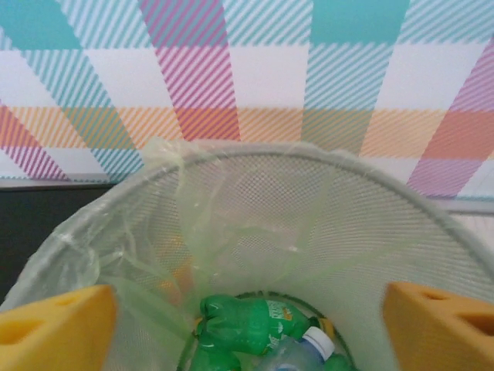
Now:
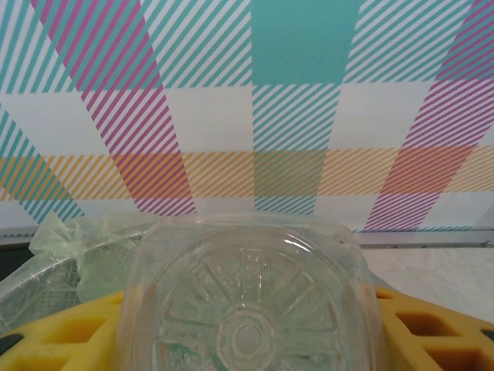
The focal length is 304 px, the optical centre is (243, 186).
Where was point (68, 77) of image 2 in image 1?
[147, 34]
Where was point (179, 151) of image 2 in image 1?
[235, 106]
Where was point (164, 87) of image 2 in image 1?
[229, 44]
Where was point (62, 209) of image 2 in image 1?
[125, 158]
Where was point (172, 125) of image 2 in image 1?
[232, 81]
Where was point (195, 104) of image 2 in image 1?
[255, 61]
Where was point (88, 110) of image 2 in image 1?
[160, 65]
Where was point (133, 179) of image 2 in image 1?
[190, 132]
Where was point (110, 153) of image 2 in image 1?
[174, 106]
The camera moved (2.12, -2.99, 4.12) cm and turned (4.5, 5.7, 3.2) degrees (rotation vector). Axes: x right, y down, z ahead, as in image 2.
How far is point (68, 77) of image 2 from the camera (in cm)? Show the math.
Match in image 1: (147, 34)
Lens distortion: small
Without the rotation = (147, 34) rotated by (-4.5, -5.7, -3.2) degrees = (109, 64)
Shift in x = 109 − 68 = 41 px
Pixels from centre = 109 − 243 = -134 px
Depth = (focal length × move right − pixels from centre × move ahead) / shift = (304 × 2.12 − (-134) × 4.12) / 41 = (644.48 − (-552.08)) / 41 = 1196.56 / 41 = 29.2 cm
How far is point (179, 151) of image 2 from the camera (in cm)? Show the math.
Match in image 1: (235, 106)
Lens distortion: small
Without the rotation = (235, 106) rotated by (-4.5, -5.7, -3.2) degrees = (201, 132)
Shift in x = 201 − 179 = 22 px
Pixels from centre = 201 − 243 = -42 px
Depth = (focal length × move right − pixels from centre × move ahead) / shift = (304 × 2.12 − (-42) × 4.12) / 22 = (644.48 − (-173.04)) / 22 = 817.52 / 22 = 37.2 cm
